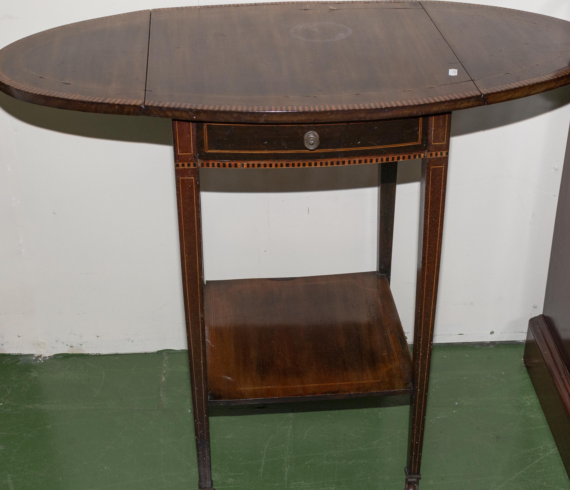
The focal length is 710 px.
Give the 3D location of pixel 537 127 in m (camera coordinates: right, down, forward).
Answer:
(0.73, -0.34, 2.05)

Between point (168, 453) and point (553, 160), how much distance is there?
55.2 inches

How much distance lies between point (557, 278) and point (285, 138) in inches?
44.8

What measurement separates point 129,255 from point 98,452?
596mm

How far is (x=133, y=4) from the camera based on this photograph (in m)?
1.87

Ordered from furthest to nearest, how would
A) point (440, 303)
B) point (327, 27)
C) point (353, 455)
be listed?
1. point (440, 303)
2. point (353, 455)
3. point (327, 27)

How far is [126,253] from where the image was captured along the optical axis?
2.24 metres

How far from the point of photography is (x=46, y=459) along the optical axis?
200 centimetres

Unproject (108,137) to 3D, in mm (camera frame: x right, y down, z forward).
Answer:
(-500, -305, 2038)

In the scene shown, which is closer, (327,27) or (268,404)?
(327,27)

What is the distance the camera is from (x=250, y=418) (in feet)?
6.98

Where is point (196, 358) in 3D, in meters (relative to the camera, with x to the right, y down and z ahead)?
(-0.20, 0.26, 1.65)

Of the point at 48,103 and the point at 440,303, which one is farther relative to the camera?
the point at 440,303

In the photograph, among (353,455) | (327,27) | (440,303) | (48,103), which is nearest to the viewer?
(48,103)

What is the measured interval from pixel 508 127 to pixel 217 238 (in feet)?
3.02

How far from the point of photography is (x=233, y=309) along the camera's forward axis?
2062 mm

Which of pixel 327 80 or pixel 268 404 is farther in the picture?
pixel 268 404

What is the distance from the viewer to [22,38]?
1762 millimetres

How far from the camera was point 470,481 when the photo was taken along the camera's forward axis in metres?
1.91

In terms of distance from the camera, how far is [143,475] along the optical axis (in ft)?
6.39

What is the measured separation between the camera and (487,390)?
7.24ft

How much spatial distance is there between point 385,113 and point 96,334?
1.46 meters

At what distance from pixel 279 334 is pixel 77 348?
81cm
